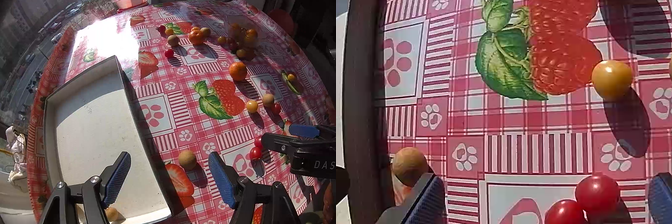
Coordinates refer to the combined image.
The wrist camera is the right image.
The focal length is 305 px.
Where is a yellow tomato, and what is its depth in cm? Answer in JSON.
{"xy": [612, 80], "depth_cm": 15.8}
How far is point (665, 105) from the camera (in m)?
0.17
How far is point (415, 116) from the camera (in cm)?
21.3
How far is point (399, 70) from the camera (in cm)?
22.7
